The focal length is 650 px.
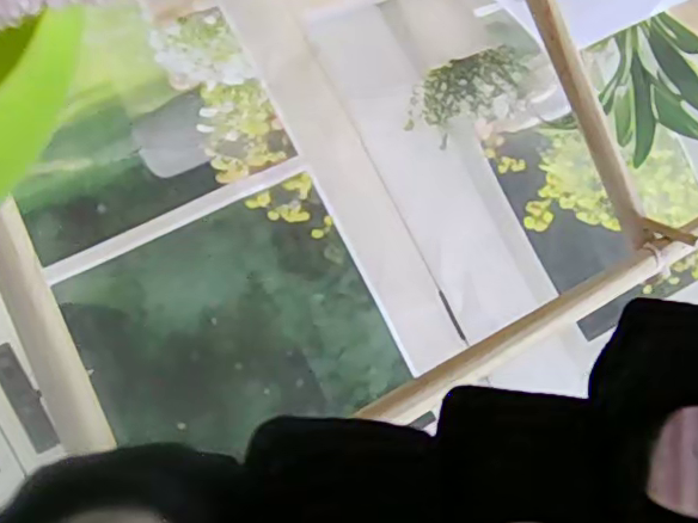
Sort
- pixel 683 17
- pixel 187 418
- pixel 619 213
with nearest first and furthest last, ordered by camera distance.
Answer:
pixel 619 213 → pixel 187 418 → pixel 683 17

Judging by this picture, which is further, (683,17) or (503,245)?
(683,17)

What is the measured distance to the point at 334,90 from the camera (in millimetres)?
506

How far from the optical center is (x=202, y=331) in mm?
474

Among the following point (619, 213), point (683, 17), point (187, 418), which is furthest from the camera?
point (683, 17)

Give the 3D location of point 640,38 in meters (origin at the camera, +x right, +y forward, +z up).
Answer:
(0.251, 0.548, 0.193)

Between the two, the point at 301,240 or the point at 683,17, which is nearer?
the point at 301,240

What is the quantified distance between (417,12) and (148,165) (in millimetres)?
231

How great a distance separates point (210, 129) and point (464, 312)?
221 millimetres

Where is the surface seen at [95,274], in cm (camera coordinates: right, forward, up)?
(-16.6, 47.9, -1.1)

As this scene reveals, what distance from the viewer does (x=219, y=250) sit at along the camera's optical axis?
48.3cm

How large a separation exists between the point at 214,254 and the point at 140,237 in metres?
0.049

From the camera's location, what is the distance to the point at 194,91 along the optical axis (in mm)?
502

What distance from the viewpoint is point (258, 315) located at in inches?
18.75

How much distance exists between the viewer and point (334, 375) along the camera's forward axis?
0.471 m

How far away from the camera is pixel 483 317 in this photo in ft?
1.577

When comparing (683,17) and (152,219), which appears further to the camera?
(683,17)

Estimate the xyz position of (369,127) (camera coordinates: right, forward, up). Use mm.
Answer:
(18, 502, 98)

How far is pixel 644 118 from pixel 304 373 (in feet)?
1.160

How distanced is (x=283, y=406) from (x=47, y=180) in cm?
21.8

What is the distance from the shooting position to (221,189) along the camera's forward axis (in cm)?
48.9

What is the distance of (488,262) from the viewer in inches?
19.22

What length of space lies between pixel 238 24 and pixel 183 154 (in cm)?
10.5
